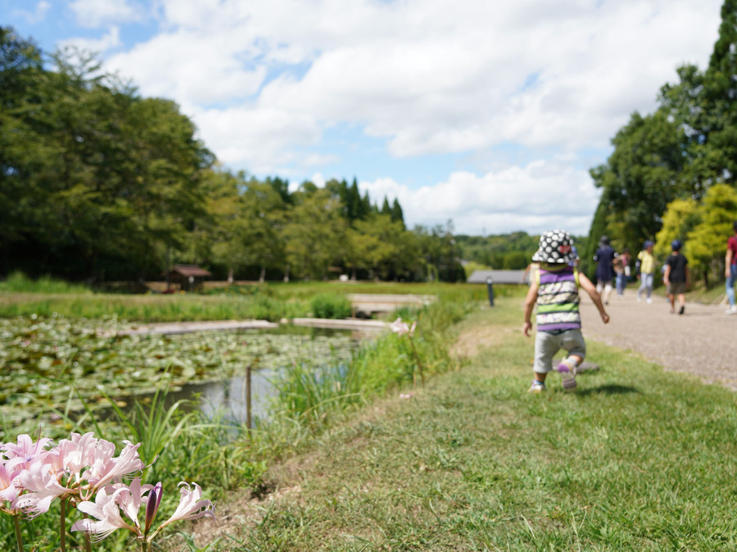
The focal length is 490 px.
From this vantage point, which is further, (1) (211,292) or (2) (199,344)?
(1) (211,292)

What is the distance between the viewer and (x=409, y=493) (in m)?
2.52

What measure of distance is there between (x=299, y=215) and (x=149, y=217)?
2477cm

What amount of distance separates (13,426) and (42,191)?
734 inches

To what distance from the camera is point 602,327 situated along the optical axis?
9.00 meters

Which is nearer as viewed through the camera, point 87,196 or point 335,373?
point 335,373

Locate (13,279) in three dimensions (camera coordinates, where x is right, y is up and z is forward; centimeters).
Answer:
(-1255, -13, 1738)

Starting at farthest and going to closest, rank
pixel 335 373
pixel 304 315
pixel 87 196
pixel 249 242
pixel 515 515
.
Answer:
pixel 249 242 → pixel 87 196 → pixel 304 315 → pixel 335 373 → pixel 515 515

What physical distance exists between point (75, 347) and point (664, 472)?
319 inches

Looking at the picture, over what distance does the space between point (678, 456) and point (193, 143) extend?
39344mm

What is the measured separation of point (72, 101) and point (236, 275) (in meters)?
26.4

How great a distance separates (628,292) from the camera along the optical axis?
30.4 meters

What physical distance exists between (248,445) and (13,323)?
354 inches

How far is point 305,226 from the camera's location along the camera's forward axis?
153ft

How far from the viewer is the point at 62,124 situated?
20822 mm

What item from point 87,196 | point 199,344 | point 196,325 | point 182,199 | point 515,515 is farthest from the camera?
point 182,199

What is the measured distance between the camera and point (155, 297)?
16.5 m

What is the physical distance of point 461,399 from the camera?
13.1ft

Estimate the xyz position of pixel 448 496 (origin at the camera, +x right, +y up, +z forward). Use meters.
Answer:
(0.40, -1.11, 2.44)

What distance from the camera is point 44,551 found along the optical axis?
7.26ft

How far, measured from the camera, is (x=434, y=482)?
2.60 m

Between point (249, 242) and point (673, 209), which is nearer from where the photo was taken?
point (673, 209)

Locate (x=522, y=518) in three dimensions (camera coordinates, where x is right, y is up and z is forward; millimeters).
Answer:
(697, -1095, 2185)
